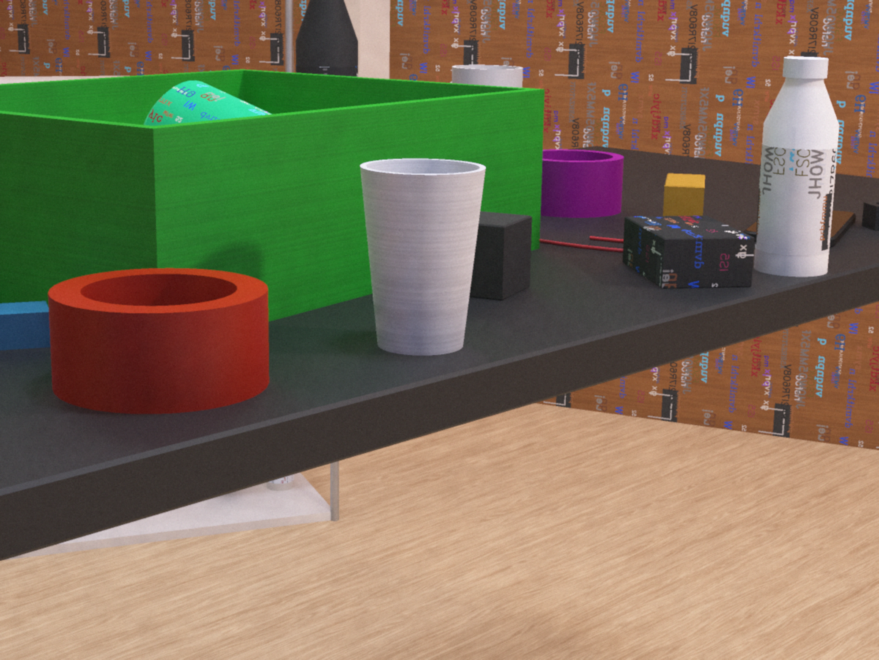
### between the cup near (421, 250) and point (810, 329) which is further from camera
Point (810, 329)

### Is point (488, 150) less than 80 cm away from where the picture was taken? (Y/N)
N

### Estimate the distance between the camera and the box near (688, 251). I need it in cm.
97.0 cm

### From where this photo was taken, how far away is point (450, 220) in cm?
77.1 cm

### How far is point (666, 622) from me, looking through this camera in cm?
236.2 cm

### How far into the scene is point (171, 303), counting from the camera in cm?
75.9 cm

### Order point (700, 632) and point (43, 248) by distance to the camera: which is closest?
Point (43, 248)

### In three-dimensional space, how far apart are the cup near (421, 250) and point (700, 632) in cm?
169.8 cm

